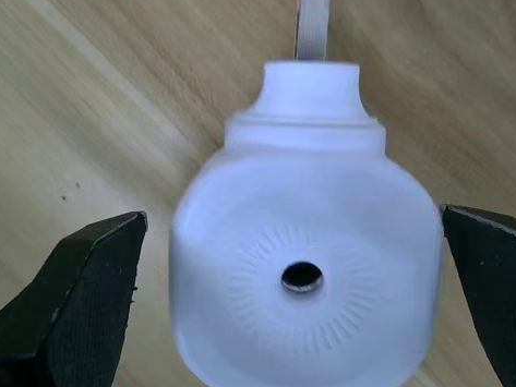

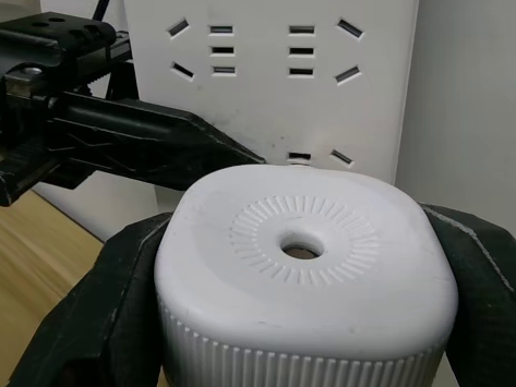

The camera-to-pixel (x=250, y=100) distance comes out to 12.5 centimeters.
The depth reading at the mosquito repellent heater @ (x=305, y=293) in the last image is 7.2 centimeters.
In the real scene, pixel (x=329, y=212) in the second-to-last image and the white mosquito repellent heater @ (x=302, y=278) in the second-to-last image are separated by 1.6 centimeters, point to point.
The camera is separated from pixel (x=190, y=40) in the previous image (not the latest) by 11.2 centimeters.
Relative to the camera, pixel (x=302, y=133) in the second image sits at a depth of 12.7 centimeters.
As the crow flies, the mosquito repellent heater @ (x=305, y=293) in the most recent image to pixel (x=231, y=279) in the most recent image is 1.3 centimeters.
